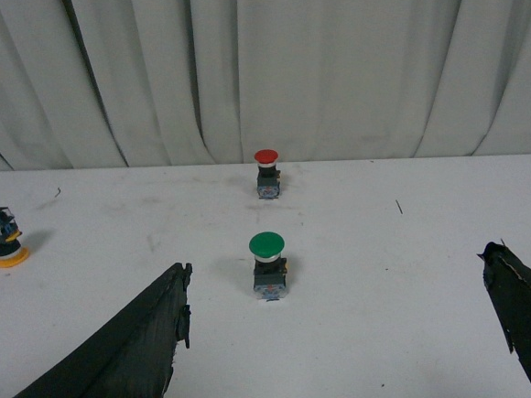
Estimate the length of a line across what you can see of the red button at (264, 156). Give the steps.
Real size: about 3.6 cm
Endpoints: (254, 156), (277, 156)
Size in the image = 277 - 254 = 23 px
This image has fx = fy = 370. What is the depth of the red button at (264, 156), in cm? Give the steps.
Depth = focal length * real size / size in the image = 370 * 3.6 / 23 = 57.9 cm
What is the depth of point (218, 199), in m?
0.604
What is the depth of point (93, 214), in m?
0.576
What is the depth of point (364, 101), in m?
0.629
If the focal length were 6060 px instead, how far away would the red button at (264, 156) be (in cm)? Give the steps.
Depth = focal length * real size / size in the image = 6060 * 3.6 / 23 = 948.5 cm
